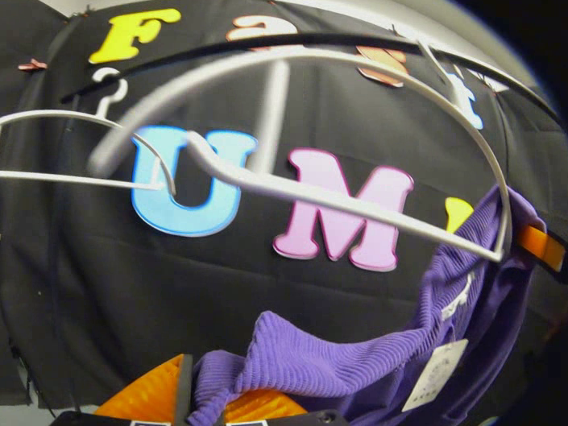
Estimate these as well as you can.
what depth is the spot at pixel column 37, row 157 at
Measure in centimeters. 51.9 cm
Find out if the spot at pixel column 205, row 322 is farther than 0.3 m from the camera yes
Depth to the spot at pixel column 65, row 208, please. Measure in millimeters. 524 mm
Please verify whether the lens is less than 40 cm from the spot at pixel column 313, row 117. no
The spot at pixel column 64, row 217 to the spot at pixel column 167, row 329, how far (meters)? 0.474 m
